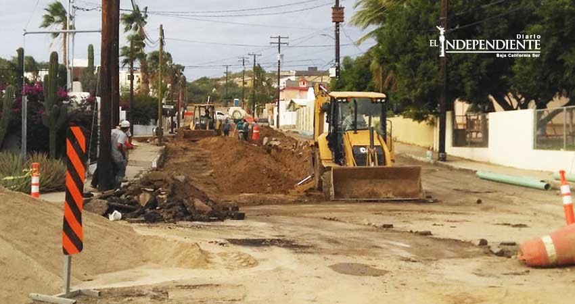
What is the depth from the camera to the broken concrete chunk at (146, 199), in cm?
1487.5
